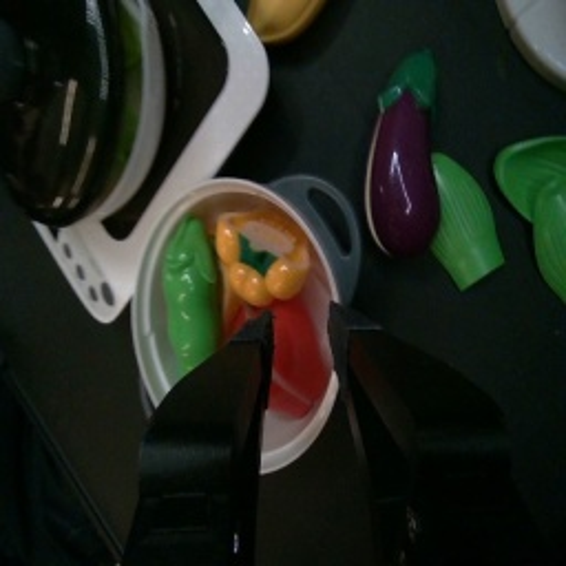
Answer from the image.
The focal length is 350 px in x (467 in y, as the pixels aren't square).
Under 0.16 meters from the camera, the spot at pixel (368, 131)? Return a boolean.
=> False
